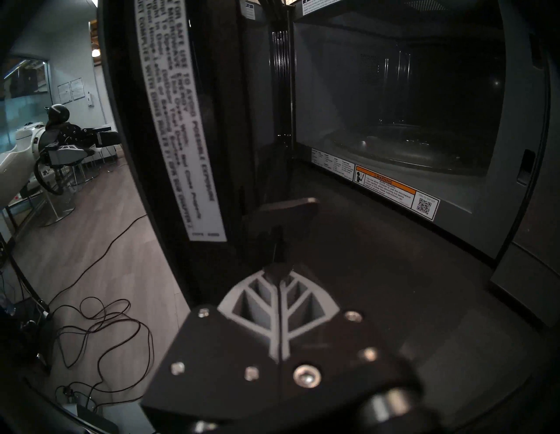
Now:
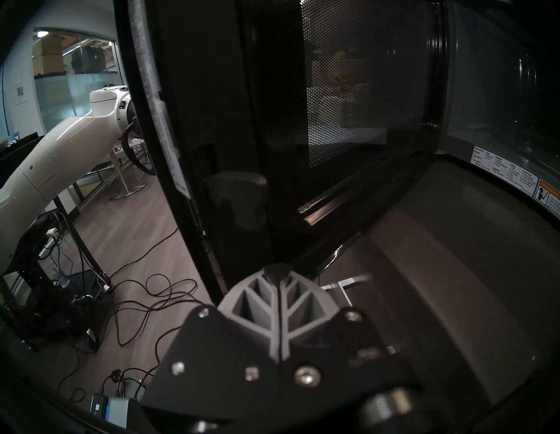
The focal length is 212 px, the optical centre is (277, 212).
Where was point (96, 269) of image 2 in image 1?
[34, 297]
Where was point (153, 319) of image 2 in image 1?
[91, 341]
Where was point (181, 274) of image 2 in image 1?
[114, 295]
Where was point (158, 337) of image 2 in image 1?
[98, 357]
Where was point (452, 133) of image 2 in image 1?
[300, 140]
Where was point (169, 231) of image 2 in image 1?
[98, 255]
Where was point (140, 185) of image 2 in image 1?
[69, 209]
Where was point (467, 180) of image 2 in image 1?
[304, 176]
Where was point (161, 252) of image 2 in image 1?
[93, 276]
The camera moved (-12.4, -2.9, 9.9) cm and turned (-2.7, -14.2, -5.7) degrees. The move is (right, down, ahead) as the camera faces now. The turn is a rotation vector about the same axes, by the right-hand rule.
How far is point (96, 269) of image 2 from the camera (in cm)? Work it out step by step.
Same point in image 1: (34, 297)
Lens distortion: too large to triangulate
Depth ≈ 116.0 cm
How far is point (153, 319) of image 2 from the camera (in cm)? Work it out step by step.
Same point in image 1: (91, 341)
Lens distortion: too large to triangulate
Depth ≈ 106.5 cm
